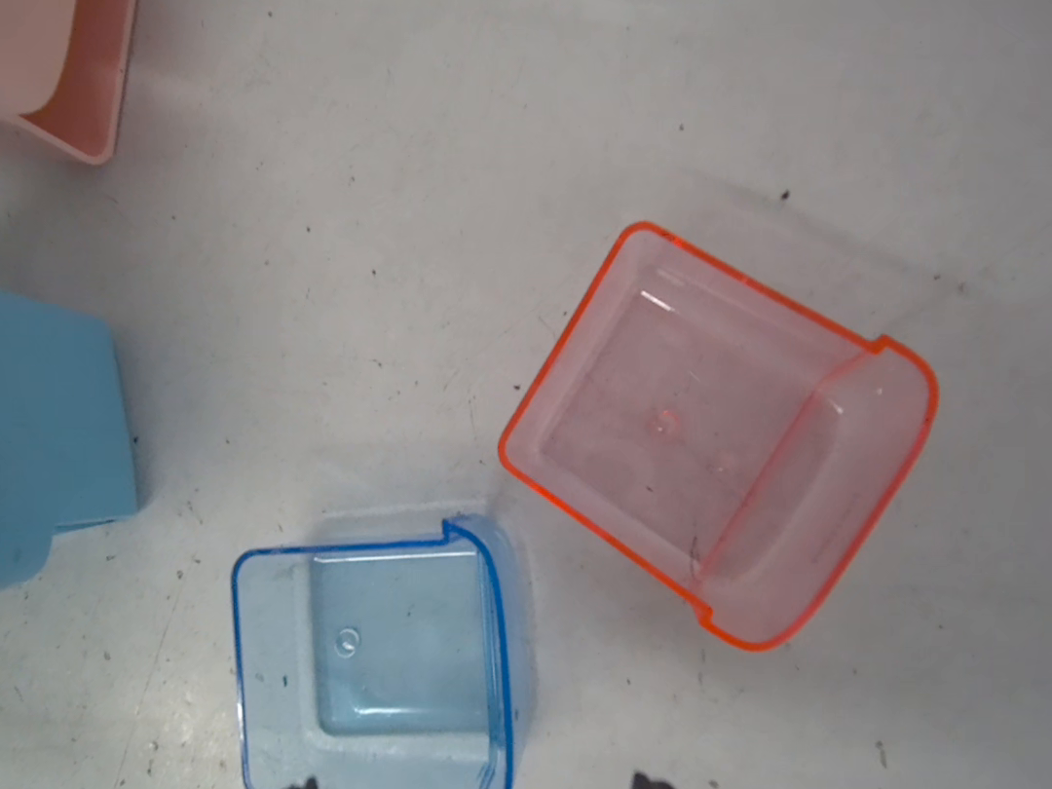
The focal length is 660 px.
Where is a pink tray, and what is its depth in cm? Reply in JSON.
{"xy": [714, 434], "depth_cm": 14.8}
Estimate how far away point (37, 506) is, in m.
0.137
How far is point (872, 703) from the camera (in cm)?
14.2
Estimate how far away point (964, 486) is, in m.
0.140
